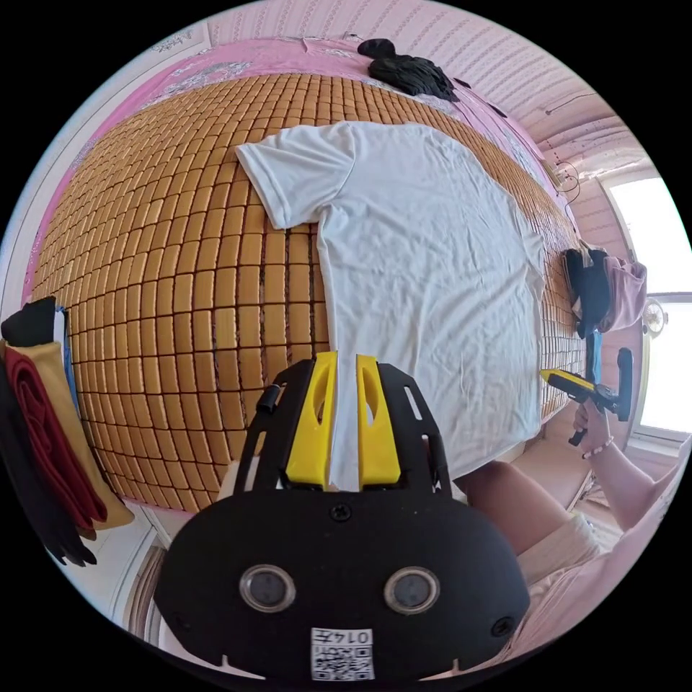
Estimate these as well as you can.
Input: In this image, which is closer: pixel (491, 228) or pixel (215, 255)?
Output: Pixel (215, 255)
Input: What depth would a depth sensor at the camera report for pixel (297, 189)?
Output: 17.0 centimeters
Input: Is pixel (473, 293) farther from the camera than pixel (349, 338), or is it the other way around?
Output: Pixel (473, 293)
